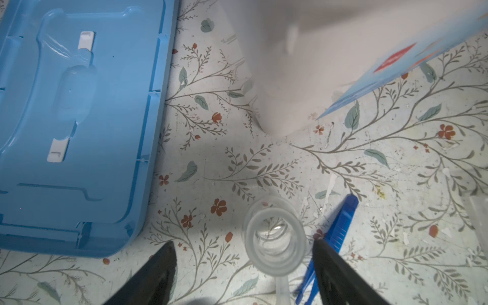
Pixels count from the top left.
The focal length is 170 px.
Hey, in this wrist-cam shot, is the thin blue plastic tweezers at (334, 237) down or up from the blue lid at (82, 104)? down
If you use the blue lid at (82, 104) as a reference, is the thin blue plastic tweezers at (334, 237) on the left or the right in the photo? right
